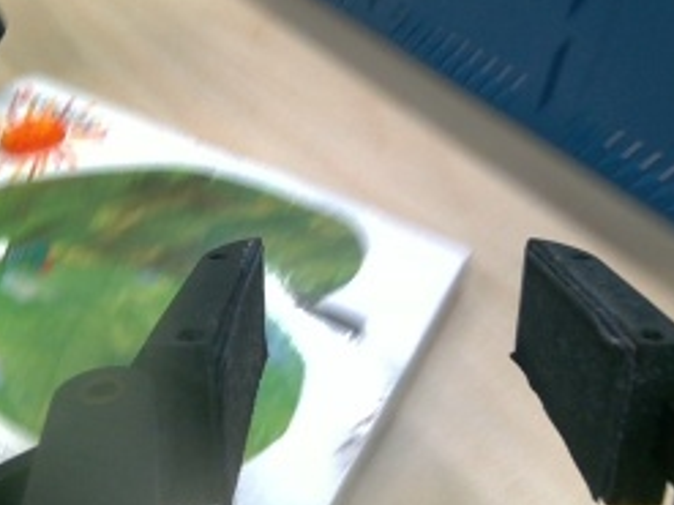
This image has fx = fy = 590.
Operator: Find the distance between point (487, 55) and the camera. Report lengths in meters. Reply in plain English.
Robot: Roughly 0.204m from the viewpoint.
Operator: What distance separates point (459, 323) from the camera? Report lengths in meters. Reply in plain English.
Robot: Close to 0.170m.
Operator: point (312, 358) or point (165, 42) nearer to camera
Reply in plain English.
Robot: Going with point (312, 358).
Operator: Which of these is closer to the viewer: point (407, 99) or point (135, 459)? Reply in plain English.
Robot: The closer one is point (135, 459).
